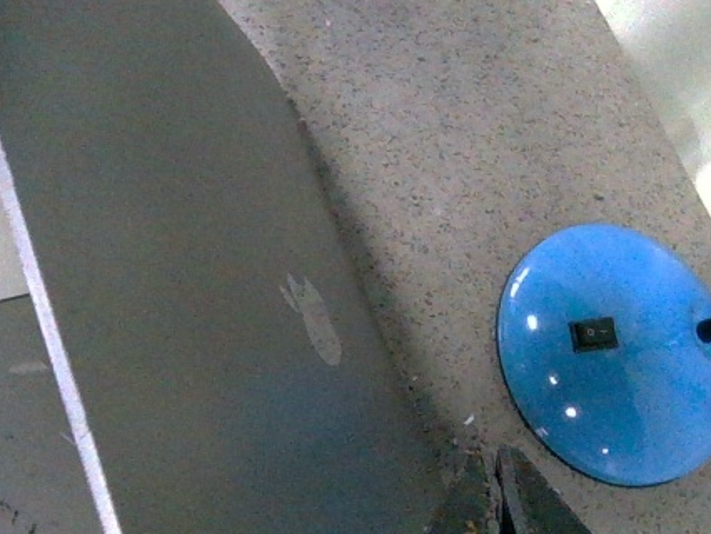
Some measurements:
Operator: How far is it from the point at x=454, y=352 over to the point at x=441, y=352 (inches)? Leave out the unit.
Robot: 0.3
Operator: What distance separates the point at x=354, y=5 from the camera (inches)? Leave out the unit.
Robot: 15.4
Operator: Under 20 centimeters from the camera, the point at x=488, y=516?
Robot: yes
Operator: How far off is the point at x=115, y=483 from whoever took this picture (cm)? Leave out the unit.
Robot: 7.4
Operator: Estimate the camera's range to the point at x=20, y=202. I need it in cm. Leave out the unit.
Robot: 8.0
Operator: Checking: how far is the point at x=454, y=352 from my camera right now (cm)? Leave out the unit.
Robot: 31.5
